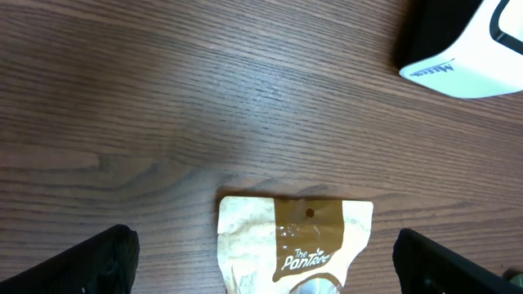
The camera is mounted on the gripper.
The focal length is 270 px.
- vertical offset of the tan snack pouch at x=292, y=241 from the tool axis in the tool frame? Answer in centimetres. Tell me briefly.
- Go 8.4cm down.
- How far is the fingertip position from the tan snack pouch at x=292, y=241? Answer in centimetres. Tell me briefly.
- It measures 12.0cm.
